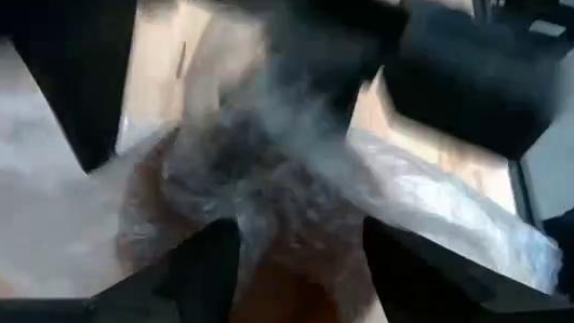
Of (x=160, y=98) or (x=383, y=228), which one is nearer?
(x=383, y=228)

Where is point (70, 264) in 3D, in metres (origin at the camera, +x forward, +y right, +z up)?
(0.185, -0.118, -0.056)

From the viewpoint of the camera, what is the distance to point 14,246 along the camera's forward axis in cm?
18.2

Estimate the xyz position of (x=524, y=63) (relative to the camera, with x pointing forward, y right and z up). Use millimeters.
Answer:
(75, 50, 21)

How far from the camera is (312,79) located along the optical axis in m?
0.103

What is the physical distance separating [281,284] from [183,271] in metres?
0.063

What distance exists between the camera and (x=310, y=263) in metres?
0.121

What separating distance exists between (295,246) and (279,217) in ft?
0.038

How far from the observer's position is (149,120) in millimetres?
233

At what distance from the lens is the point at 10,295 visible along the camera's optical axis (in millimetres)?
172

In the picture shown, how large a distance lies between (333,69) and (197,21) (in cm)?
21.9

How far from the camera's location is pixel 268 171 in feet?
0.384

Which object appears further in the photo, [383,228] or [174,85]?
[174,85]

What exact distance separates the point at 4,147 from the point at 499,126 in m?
0.251

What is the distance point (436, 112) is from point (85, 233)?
19.5cm

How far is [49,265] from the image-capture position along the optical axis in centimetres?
18.2

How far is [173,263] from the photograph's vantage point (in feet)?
0.230

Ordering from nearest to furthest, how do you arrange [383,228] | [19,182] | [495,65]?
[495,65]
[383,228]
[19,182]

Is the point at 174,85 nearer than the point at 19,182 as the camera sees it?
No

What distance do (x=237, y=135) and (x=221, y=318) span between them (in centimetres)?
5.7

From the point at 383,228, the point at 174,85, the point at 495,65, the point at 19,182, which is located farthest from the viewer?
the point at 174,85

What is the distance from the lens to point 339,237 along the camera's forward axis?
0.118 meters

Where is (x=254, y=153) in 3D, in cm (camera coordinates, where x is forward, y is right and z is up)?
(11.6, -1.1, 0.2)
